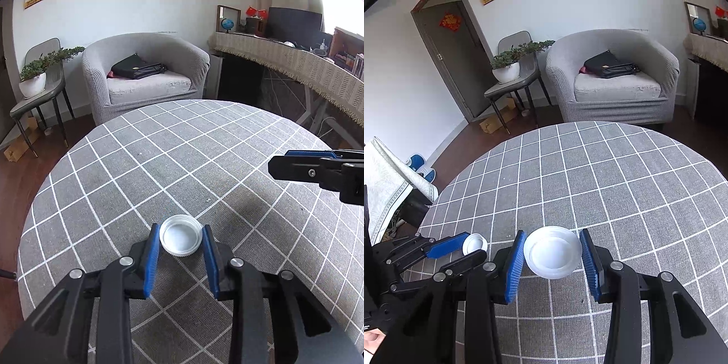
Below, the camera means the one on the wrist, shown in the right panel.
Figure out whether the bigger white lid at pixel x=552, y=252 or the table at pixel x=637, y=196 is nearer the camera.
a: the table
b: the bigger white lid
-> b
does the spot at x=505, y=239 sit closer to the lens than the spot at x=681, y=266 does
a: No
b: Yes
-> a
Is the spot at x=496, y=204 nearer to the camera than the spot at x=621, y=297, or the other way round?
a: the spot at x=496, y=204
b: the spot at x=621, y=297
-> b
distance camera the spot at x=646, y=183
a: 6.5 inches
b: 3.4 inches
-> a
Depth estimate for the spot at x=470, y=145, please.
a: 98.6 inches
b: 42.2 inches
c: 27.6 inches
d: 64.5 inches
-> d
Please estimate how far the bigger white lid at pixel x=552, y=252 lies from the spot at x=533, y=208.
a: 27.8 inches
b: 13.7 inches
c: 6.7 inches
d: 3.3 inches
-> d
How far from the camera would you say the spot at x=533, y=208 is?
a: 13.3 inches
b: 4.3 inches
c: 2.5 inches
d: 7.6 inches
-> d
